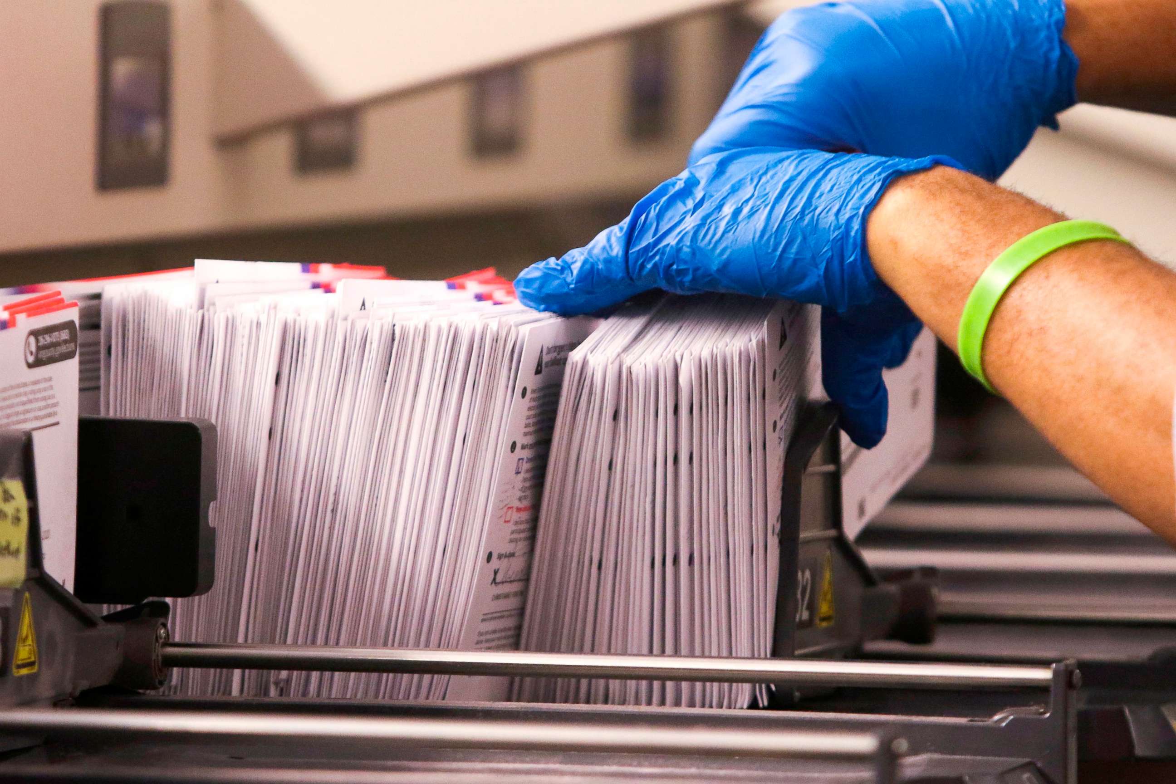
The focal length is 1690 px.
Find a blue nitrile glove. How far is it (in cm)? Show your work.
Position in the image: (759, 257)
Endpoints: (529, 267), (914, 316)
Apparent size = sqrt((914 - 529)^2 + (316 - 267)^2) = 388 px
Real size ≈ 15.6 cm
Distance = focal length * real size / apparent size = 1690 * 15.6 / 388 = 67.9 cm
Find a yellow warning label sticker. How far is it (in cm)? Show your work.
Position in the image: (25, 642)
Endpoints: (24, 673), (27, 594)
Apparent size = sqrt((27 - 24)^2 + (673 - 594)^2) = 79 px
Real size ≈ 2.6 cm
Distance = focal length * real size / apparent size = 1690 * 2.6 / 79 = 55.6 cm
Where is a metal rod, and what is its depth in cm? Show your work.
Position in the image: (614, 664)
Endpoints: (162, 657), (1051, 678)
Apparent size = sqrt((1051 - 162)^2 + (678 - 657)^2) = 889 px
Real size ≈ 30.7 cm
Distance = focal length * real size / apparent size = 1690 * 30.7 / 889 = 58.4 cm
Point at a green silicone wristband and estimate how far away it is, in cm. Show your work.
Position in the image: (1009, 275)
Endpoints: (960, 360), (1073, 221)
Apparent size = sqrt((1073 - 960)^2 + (360 - 221)^2) = 179 px
Real size ≈ 6.1 cm
Distance = focal length * real size / apparent size = 1690 * 6.1 / 179 = 57.6 cm
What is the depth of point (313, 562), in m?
0.67
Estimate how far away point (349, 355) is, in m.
0.66
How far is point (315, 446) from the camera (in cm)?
66.3
